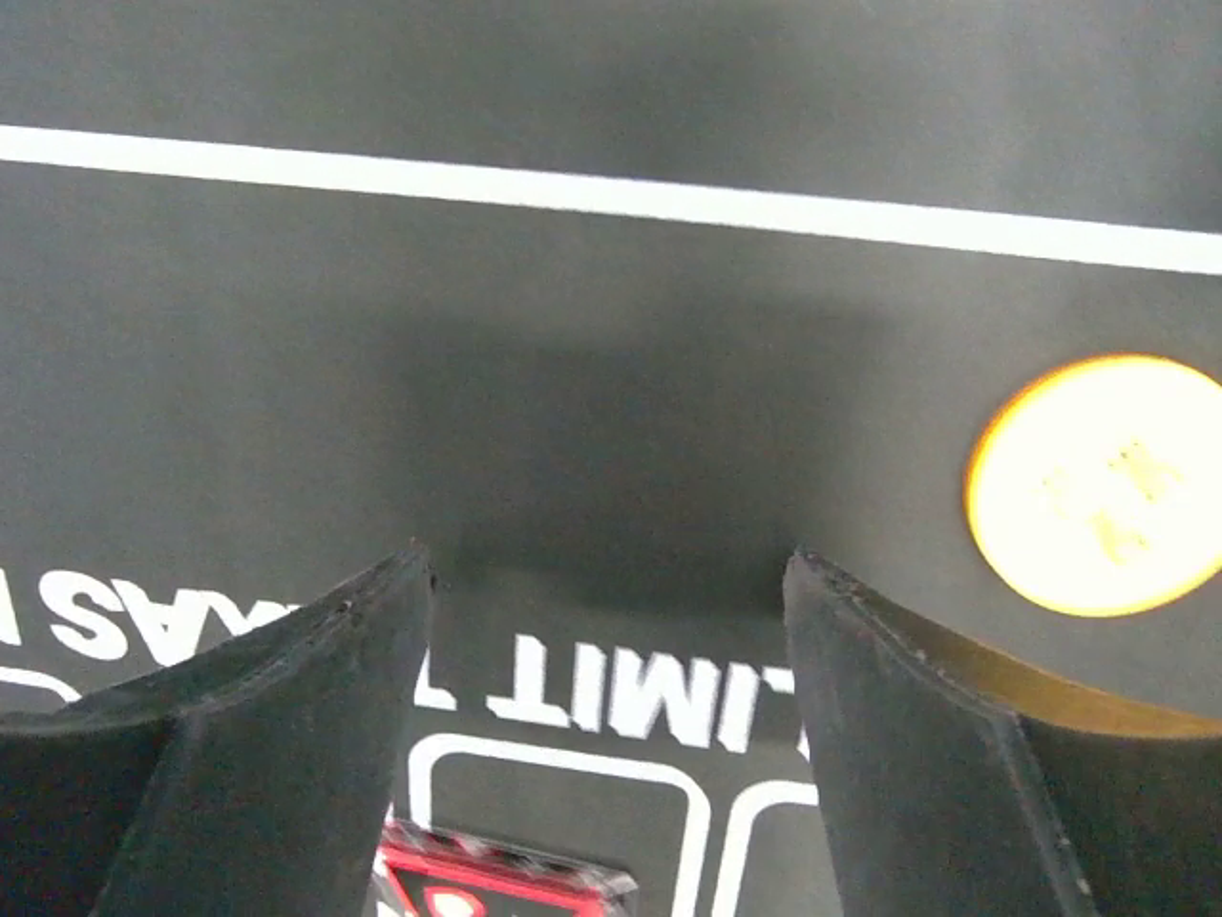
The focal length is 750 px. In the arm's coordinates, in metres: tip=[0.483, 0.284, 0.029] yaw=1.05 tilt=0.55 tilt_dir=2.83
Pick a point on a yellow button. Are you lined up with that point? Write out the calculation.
Yellow button: at (1093, 497)
Going straight down, the gripper lands at: (608, 551)
Offset right in the picture ~ 0.090 m
Offset up in the picture ~ 0.017 m
Picture right, in the arm's axes = (cos(yaw), sin(yaw)) = (cos(1.05), sin(1.05)) = (0.498, 0.867)
Picture up, in the arm's axes = (-sin(yaw), cos(yaw)) = (-0.867, 0.498)
Move = offset right * picture right + offset up * picture up = 0.090 * (0.498, 0.867) + 0.017 * (-0.867, 0.498) = (0.030, 0.086) m
New position = tip + move = (0.483, 0.284) + (0.030, 0.086) = (0.513, 0.370) m
Distance to move = sqrt(0.030**2 + 0.086**2) = 0.091 m
Lined up (within 0.02 m)? 0.091 >= 0.02, so no
